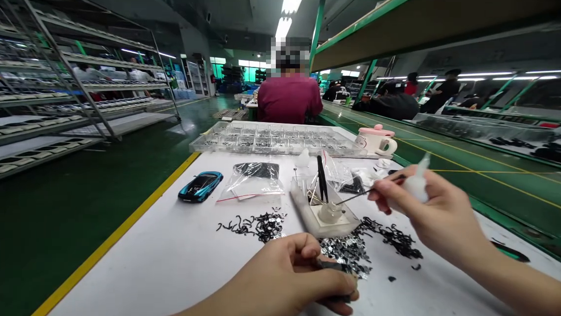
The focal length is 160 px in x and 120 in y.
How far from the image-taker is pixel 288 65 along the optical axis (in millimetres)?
1293

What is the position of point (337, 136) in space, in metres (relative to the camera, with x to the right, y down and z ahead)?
(0.232, -0.114, 0.642)

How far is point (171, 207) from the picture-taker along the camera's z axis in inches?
9.74

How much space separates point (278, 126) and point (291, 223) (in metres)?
0.559

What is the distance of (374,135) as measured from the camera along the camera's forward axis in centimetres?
50.5

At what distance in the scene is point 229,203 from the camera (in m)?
0.264

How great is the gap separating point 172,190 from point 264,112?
982mm

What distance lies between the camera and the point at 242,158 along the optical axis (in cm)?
43.3

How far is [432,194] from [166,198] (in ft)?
1.193

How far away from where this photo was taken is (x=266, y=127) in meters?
0.684

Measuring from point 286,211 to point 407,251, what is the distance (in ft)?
0.598

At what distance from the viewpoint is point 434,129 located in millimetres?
1110

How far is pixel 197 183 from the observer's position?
279 mm

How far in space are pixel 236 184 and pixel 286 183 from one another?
0.102 m

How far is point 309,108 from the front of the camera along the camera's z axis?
3.994 ft

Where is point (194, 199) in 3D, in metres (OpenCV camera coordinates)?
(-0.142, 0.090, 0.252)

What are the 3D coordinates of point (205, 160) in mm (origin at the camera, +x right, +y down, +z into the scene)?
(-200, 10, 412)
